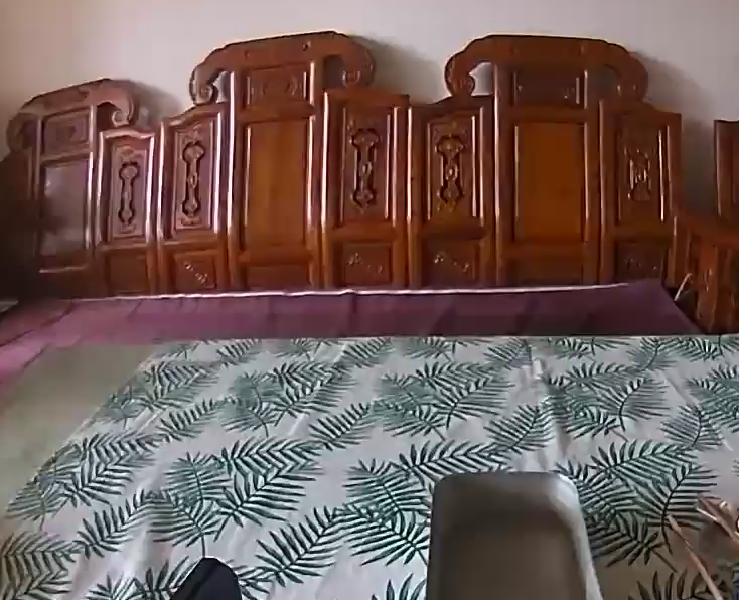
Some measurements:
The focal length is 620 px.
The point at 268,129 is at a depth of 163 cm.
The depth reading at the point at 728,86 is 143 cm.
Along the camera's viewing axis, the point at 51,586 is 48 cm out.
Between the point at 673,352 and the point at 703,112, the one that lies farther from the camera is the point at 703,112.
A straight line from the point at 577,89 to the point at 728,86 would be 44 cm long.
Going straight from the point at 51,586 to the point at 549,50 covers 154 cm.
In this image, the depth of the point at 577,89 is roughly 148 cm.
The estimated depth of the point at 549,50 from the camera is 147 cm.
